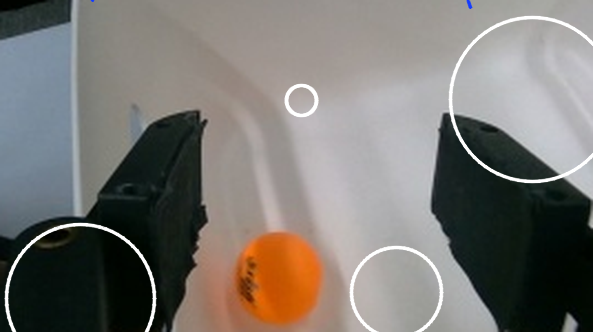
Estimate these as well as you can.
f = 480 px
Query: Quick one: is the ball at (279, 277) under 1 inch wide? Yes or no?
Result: no
